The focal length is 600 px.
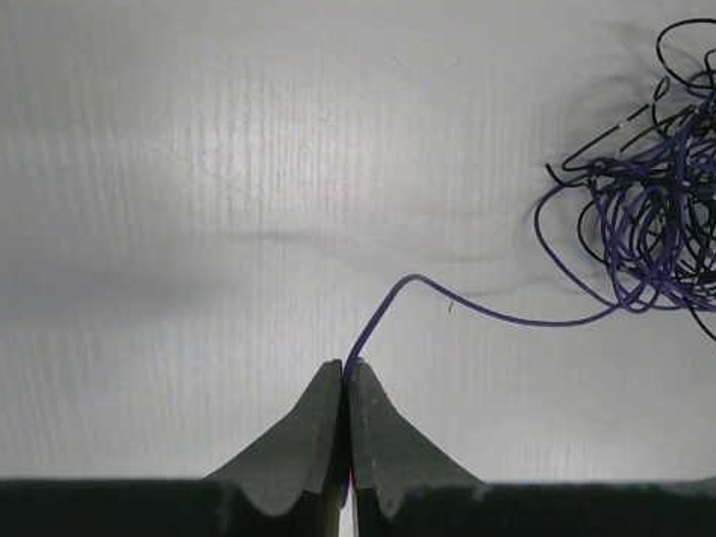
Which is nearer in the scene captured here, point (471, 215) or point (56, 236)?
point (56, 236)

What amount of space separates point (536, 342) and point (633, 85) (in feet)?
0.39

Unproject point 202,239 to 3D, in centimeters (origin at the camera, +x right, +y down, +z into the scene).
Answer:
(-5.5, -0.9, 20.1)

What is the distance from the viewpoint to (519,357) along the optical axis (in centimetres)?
26.3

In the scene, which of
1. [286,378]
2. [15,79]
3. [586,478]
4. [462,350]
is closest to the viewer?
[15,79]

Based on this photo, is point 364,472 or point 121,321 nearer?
point 364,472

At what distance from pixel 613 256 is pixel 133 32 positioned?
0.21 metres

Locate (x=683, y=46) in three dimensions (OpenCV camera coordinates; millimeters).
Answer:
(139, -96, 259)

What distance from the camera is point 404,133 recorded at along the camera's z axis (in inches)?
8.67

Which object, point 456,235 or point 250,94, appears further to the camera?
point 456,235

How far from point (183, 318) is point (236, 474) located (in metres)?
0.14

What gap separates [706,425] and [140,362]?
30.1 centimetres

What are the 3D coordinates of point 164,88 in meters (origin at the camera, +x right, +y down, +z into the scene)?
(-0.062, -0.057, 0.187)

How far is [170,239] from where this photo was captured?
19.7 cm

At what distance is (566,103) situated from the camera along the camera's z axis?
0.24 meters

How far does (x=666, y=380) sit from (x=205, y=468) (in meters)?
0.23

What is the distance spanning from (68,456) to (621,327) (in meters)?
0.25

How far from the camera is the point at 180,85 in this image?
0.19 metres

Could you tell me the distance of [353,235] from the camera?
0.725 ft

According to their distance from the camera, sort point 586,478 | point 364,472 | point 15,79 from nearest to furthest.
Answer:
1. point 364,472
2. point 15,79
3. point 586,478

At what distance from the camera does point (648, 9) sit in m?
0.25

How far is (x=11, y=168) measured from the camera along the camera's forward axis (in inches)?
6.93

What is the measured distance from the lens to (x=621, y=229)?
259mm
